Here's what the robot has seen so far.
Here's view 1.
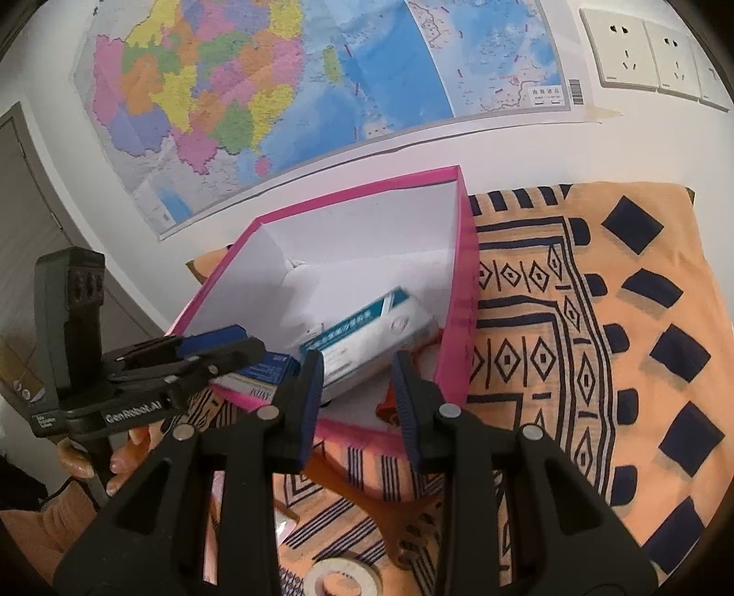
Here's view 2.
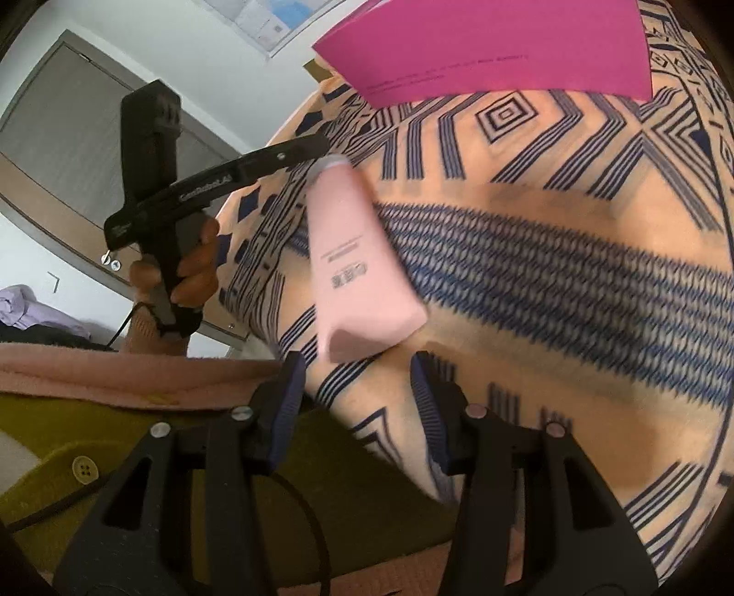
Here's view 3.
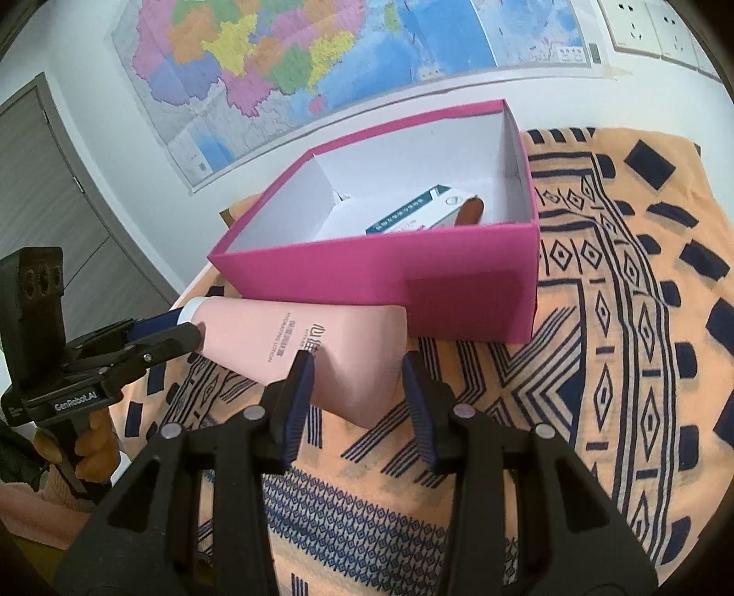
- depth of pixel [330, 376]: 5.0in
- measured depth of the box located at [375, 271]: 6.9in
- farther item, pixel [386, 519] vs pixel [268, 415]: pixel [386, 519]
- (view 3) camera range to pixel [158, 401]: 11.7in
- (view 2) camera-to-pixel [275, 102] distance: 31.4in
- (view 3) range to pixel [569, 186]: 10.0in
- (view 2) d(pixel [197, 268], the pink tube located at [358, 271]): 5.3in
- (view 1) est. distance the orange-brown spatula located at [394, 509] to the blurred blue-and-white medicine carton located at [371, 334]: 5.9in
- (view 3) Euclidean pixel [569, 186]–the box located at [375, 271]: 11.2in
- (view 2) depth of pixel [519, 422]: 3.3in
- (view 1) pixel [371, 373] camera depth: 9.3in
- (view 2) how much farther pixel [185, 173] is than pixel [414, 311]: 38.9in
